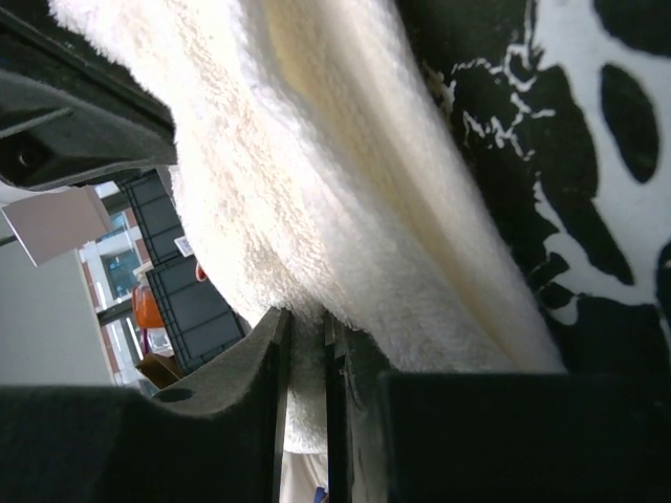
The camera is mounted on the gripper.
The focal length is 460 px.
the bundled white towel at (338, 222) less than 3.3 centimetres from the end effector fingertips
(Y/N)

N

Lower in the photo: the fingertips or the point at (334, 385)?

the point at (334, 385)

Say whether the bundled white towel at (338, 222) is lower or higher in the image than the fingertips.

higher

